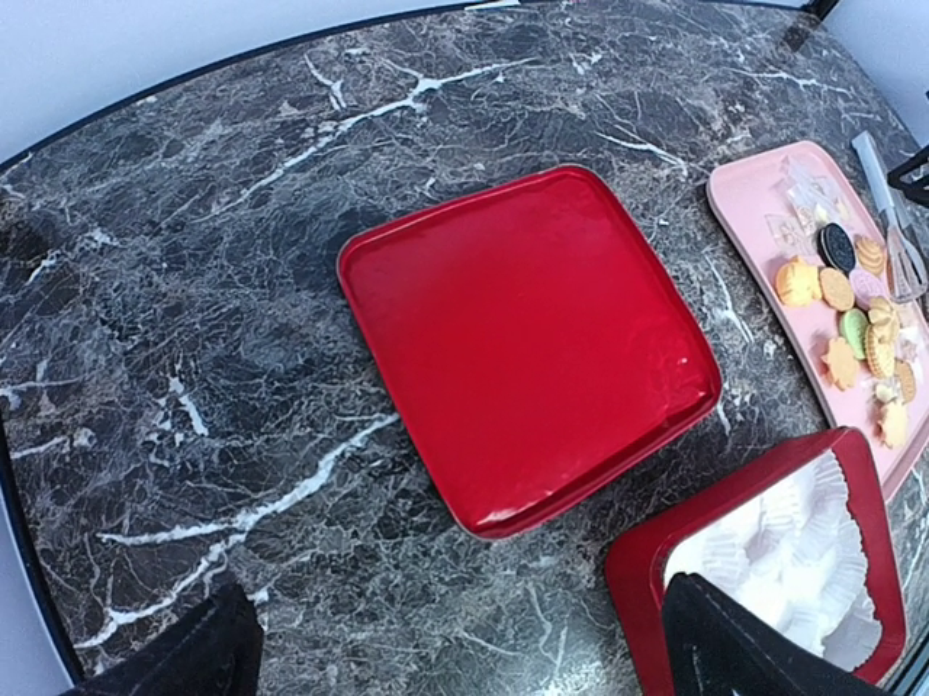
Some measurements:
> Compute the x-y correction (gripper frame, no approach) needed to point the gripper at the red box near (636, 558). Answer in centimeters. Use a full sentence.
To center the red box near (636, 558) on the tool axis, the gripper moves 8.8cm to the right and 9.7cm down.
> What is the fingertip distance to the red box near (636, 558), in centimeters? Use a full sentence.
The red box near (636, 558) sits 16.3cm from the gripper's fingertips.
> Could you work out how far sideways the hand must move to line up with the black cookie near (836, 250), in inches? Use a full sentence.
The lateral move that lines the hand up with the black cookie near (836, 250) is 13.0in to the right.
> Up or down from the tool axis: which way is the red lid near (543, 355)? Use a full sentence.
For pointing at the red lid near (543, 355), the required vertical shift in gripper coordinates is down.
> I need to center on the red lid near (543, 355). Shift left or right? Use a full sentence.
The lateral correction needed for the red lid near (543, 355) is to the right.
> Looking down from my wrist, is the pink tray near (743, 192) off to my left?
No
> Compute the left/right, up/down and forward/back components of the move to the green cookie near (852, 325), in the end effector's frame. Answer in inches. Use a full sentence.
The hand-frame displacement from the fingertips to the green cookie near (852, 325) is 13.0in to the right, 1.0in down and 9.5in forward.
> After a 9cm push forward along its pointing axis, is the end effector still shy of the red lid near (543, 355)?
Yes
